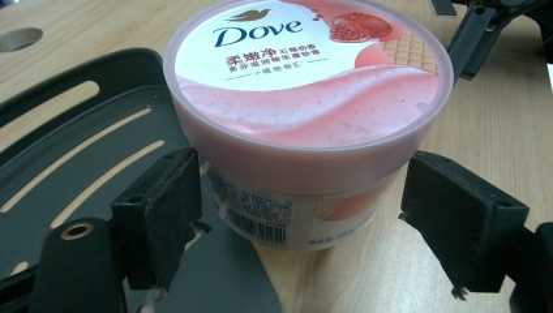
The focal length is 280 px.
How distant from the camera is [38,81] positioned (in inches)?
10.34

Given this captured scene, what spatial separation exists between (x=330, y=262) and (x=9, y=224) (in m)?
0.198

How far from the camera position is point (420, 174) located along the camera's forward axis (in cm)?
8.4

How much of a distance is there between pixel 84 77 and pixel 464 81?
315 millimetres

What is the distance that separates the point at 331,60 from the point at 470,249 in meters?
0.061

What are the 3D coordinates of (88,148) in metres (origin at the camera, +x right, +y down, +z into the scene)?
(-0.141, -0.007, 0.210)

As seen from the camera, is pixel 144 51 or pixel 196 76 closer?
pixel 196 76

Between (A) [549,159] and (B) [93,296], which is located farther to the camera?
(A) [549,159]

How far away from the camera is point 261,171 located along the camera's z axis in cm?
7.3

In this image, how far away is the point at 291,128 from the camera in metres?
0.069

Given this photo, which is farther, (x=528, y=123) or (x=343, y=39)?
(x=528, y=123)

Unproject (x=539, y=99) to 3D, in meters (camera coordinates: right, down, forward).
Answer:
(0.217, -0.047, 0.232)

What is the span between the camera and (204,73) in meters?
0.081

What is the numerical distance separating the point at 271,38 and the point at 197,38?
0.079 feet

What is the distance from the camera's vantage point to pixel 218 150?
0.247 ft

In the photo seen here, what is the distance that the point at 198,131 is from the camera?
76 mm

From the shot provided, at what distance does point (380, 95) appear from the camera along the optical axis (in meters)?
0.076
